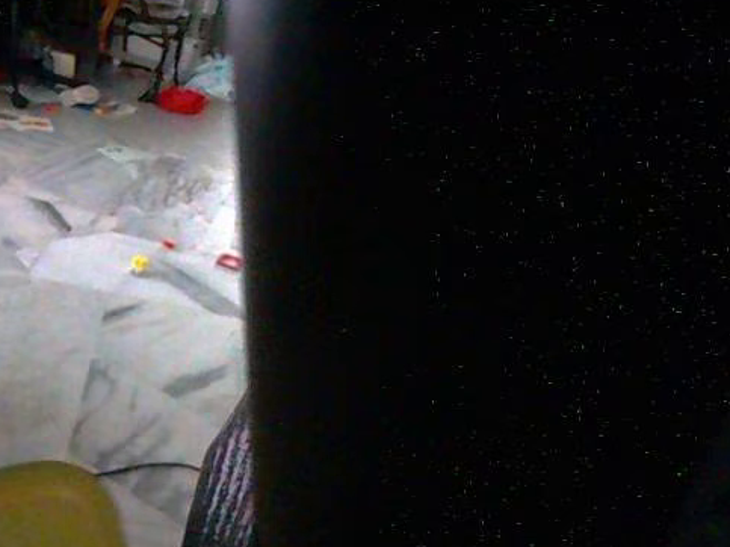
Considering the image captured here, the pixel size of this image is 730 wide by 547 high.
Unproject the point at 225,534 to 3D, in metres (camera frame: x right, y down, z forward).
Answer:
(-0.017, 0.032, 0.075)

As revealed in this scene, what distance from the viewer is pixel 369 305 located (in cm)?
5.4

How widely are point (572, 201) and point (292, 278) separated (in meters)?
0.024

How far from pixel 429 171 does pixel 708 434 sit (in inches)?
1.44

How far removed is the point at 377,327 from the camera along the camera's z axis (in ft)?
0.179

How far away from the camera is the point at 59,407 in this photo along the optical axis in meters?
1.054

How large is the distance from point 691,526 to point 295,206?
0.168ft

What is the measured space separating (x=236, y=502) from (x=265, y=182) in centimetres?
5.0

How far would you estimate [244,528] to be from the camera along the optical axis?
0.234 ft

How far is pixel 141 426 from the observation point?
107.7 cm

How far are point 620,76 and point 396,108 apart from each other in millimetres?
18

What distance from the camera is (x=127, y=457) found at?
1.011m

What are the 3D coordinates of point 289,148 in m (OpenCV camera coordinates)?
(-0.006, -0.010, 0.050)

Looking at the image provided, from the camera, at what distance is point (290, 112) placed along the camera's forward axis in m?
0.049

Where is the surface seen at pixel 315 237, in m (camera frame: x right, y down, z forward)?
(-0.004, -0.003, 0.051)

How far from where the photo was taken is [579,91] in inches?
1.99

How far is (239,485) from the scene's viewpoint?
0.086 meters
